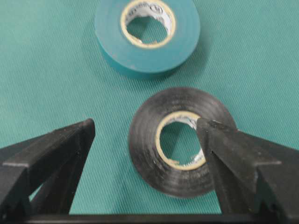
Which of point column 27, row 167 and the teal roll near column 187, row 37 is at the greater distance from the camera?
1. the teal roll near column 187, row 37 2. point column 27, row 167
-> 1.
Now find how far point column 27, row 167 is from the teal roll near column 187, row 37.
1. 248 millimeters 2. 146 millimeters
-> 2.
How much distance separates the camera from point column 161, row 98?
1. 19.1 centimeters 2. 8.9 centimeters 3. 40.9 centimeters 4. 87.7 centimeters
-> 1.
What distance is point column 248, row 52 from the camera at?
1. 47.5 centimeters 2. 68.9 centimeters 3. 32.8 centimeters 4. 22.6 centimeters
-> 4.
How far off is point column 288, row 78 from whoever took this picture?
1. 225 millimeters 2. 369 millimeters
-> 1.
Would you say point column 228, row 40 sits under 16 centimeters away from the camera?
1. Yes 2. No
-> 2.
